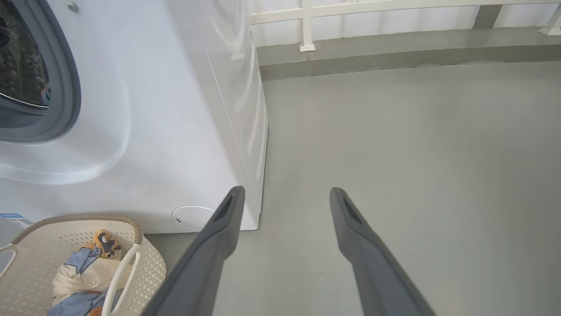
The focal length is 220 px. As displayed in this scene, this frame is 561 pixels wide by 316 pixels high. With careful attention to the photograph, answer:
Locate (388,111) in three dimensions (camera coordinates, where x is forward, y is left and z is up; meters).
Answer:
(0.726, -0.364, 0.151)

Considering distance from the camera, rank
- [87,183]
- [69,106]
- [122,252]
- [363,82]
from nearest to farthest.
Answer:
[69,106]
[87,183]
[122,252]
[363,82]

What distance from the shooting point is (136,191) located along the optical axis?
0.37 m

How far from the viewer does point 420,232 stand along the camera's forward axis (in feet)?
1.47

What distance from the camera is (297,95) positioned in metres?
0.86

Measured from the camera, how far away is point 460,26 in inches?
38.94

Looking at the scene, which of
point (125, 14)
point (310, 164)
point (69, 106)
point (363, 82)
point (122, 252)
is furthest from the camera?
point (363, 82)

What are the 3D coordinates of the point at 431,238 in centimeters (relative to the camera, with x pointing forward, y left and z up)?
(43.7, -31.0, -16.8)

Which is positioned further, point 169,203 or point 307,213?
point 307,213

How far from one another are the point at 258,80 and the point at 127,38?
0.41m

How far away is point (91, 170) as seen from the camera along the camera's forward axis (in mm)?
340

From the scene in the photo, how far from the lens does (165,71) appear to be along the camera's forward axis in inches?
8.70

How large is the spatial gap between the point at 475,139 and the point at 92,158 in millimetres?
886

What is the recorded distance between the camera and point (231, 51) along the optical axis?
1.159 feet

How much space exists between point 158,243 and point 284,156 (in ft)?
1.27

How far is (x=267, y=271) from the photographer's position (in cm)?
43.2

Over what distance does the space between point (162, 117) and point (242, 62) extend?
0.22 meters

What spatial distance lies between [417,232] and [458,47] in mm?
847

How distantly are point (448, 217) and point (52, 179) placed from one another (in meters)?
0.77

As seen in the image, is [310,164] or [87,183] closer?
[87,183]

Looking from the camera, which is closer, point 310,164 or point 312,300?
point 312,300

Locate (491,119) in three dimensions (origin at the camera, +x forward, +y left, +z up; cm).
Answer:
(63.9, -64.7, 11.3)

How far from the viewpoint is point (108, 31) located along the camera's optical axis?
19.4 centimetres
